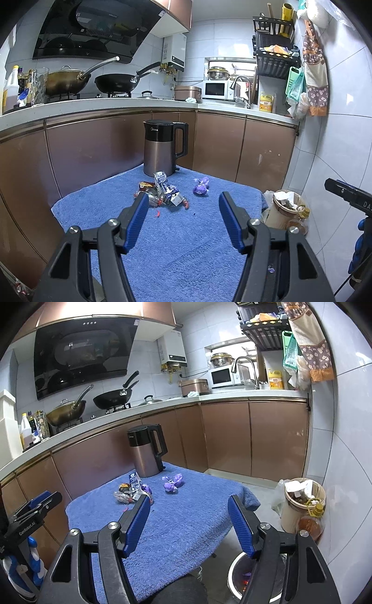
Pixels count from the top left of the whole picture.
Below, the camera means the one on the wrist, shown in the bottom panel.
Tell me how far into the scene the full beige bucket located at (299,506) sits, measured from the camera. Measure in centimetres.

52.3 centimetres

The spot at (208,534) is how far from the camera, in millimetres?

339 millimetres

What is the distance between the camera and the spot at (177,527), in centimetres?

36.7 centimetres

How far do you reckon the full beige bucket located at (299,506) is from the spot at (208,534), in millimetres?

527 millimetres

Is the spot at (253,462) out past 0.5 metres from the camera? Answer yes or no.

yes

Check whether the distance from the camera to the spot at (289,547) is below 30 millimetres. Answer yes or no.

no

